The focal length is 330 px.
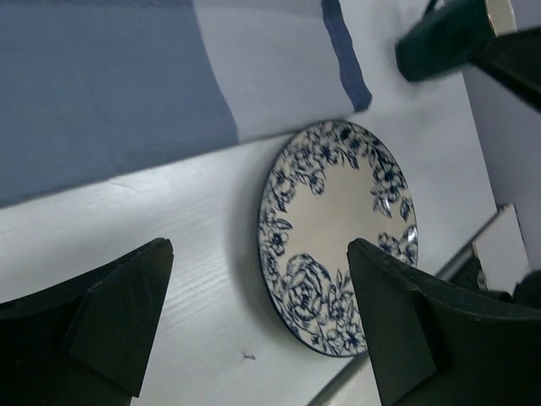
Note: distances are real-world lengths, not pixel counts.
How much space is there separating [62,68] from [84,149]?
48mm

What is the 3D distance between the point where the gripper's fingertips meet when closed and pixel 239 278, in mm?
113

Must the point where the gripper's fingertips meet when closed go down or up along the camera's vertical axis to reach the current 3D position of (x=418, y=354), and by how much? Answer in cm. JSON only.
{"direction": "down", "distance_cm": 1.9}

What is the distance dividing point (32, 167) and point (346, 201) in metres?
0.252

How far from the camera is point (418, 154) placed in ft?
1.423

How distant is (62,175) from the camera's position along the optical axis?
18.8 cm

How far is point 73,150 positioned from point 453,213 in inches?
18.79

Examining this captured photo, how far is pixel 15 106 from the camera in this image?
0.177m

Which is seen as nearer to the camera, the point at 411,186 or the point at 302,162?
the point at 302,162

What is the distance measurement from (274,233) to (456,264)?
0.330 meters

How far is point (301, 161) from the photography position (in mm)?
292

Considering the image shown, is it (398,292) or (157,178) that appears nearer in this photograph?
(398,292)

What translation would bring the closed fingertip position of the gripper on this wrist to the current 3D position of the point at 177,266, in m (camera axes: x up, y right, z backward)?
(-0.023, -0.059, -0.076)

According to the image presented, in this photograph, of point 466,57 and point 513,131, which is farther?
point 513,131

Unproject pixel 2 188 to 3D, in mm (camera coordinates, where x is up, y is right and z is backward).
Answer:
(10, -141, -171)

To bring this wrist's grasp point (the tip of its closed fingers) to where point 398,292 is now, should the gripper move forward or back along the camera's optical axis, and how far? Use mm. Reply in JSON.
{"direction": "back", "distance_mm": 58}

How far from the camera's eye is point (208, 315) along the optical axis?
235 millimetres

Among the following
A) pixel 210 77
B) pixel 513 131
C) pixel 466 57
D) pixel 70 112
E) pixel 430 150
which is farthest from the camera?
pixel 513 131

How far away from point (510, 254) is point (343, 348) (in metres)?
0.471

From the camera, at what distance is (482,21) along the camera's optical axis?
344 mm

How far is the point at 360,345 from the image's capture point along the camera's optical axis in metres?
0.300

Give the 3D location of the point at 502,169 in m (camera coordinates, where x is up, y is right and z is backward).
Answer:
(0.070, 0.423, -0.603)

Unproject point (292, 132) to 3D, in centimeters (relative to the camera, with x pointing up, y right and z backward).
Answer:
(6.8, 1.7, -29.9)

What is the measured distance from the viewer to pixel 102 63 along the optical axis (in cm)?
20.5

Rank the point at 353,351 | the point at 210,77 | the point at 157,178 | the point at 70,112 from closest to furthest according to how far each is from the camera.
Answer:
1. the point at 70,112
2. the point at 157,178
3. the point at 210,77
4. the point at 353,351

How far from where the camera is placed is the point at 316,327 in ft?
0.917

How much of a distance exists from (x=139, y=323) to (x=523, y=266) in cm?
72.4
